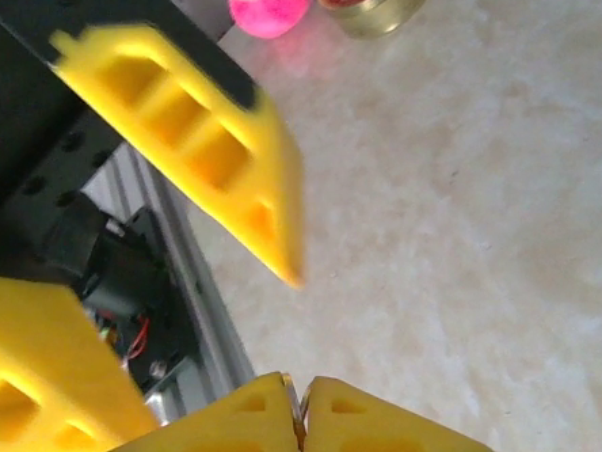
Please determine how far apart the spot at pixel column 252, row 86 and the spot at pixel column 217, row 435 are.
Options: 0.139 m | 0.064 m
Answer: 0.064 m
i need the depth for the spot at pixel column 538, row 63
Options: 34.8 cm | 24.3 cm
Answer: 34.8 cm
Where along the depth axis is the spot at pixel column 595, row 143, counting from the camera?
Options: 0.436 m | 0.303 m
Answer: 0.303 m
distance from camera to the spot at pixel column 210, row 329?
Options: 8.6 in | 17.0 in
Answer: 17.0 in
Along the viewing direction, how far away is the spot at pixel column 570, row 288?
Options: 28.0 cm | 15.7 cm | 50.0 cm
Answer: 28.0 cm
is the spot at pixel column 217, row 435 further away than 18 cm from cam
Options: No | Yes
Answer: No
